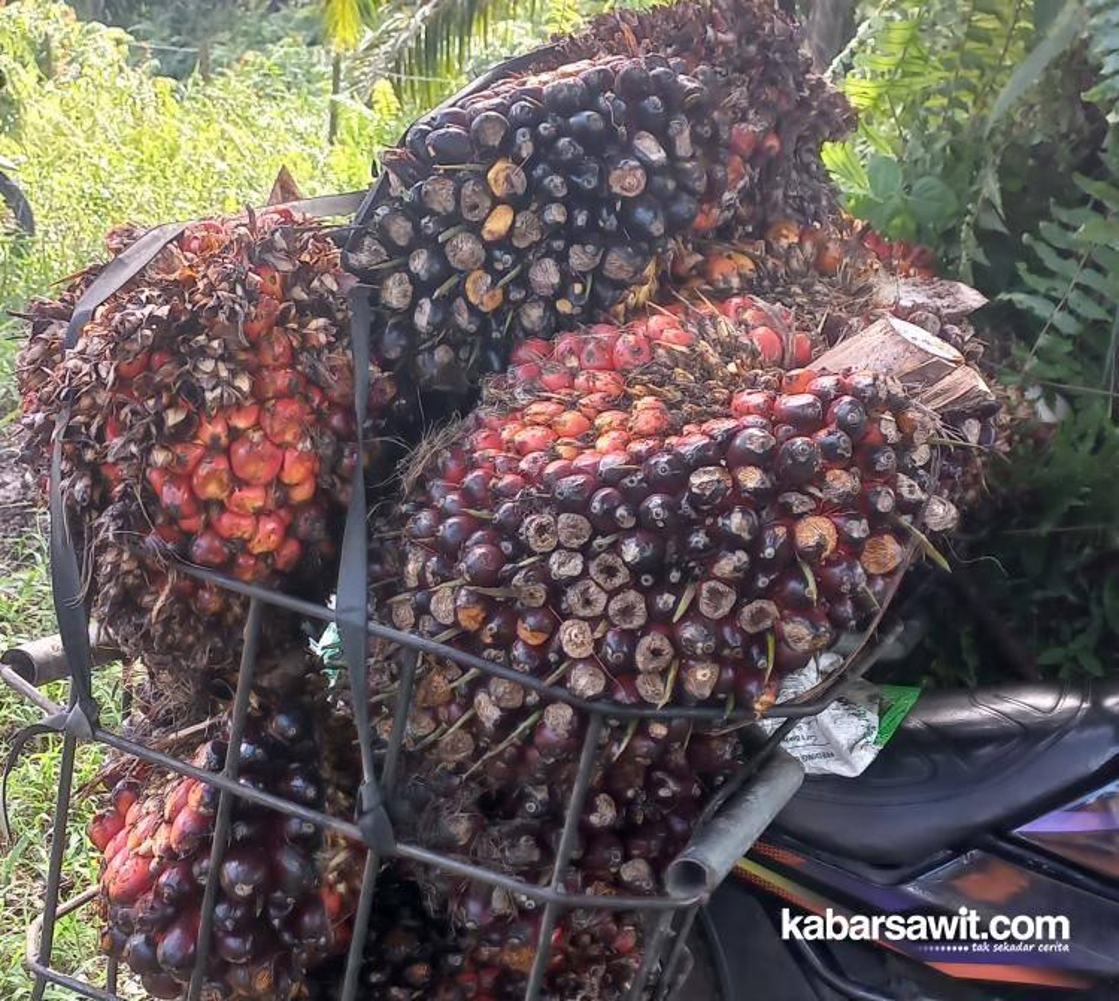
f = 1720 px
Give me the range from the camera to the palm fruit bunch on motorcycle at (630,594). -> Around 109.9cm
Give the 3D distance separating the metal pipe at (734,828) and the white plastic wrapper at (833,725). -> Around 26.5cm
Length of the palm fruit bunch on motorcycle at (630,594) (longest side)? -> Around 45.1cm
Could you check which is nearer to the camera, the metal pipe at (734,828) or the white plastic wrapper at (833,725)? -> The metal pipe
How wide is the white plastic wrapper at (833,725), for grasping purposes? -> Around 9.8cm
